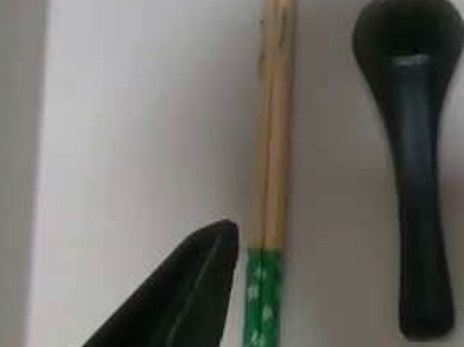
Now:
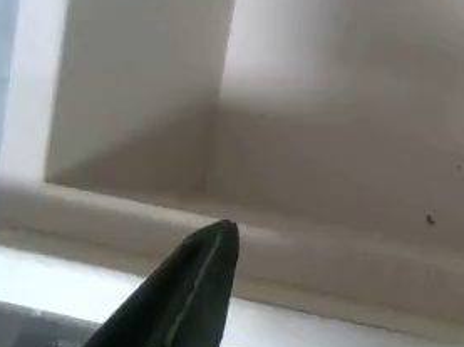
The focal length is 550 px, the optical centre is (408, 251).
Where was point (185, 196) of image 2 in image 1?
out of view
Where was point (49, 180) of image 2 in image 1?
out of view
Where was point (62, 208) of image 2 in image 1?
out of view
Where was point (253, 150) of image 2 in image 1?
out of view
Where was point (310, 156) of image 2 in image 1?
out of view
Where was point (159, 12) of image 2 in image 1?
out of view
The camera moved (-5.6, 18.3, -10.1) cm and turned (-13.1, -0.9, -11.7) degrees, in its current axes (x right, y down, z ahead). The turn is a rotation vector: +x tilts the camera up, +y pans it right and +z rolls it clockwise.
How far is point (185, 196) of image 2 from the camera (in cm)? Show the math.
Same point in image 1: out of view, so can't triangulate
Depth ≈ 30.6 cm
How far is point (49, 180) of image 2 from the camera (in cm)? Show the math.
Same point in image 1: out of view, so can't triangulate
Depth ≈ 20.9 cm
